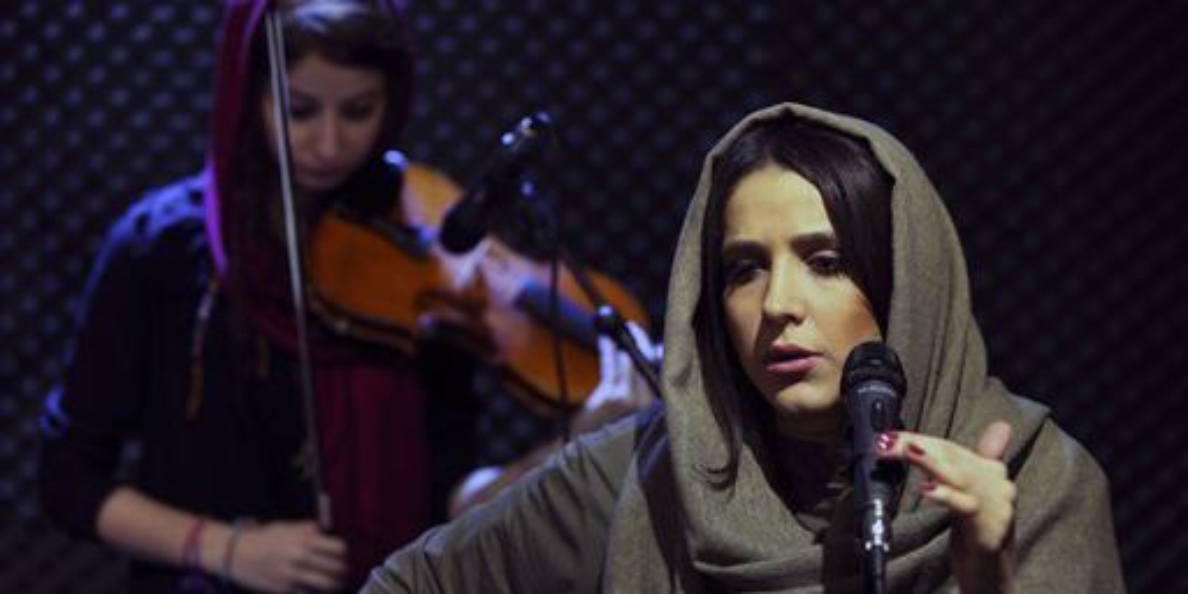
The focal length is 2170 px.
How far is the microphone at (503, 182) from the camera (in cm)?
256.2
